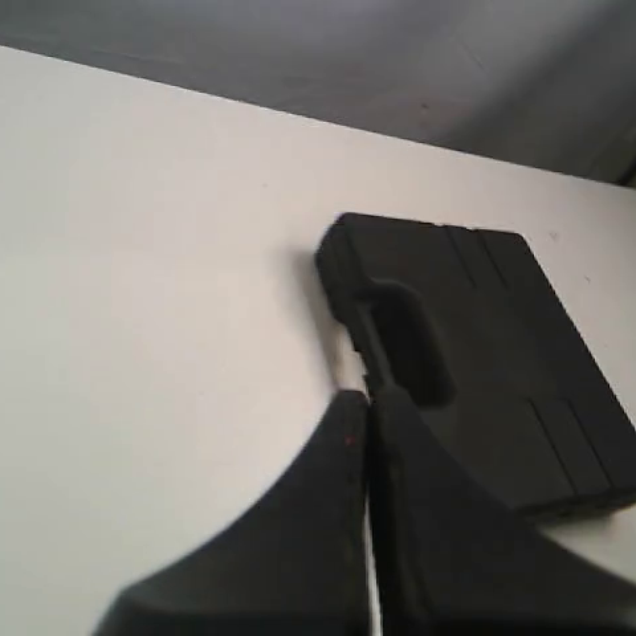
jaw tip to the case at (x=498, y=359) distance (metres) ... 0.406
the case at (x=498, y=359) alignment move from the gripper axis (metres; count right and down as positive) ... 0.104, 0.160
